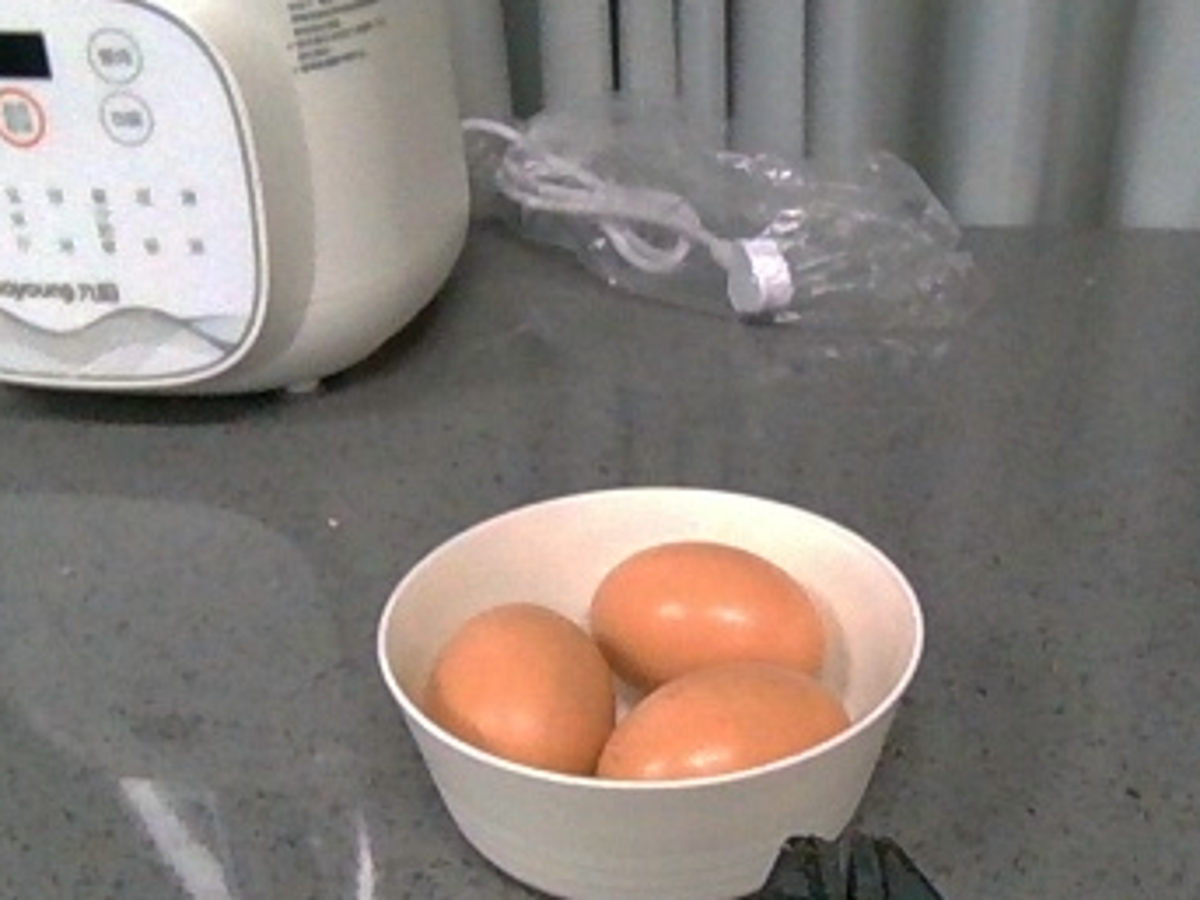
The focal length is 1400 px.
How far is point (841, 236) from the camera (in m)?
0.588
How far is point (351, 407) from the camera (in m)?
0.526
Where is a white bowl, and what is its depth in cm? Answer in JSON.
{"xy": [645, 845], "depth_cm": 27.2}
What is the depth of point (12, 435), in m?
0.505
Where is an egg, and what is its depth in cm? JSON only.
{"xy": [725, 719], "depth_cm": 28.2}
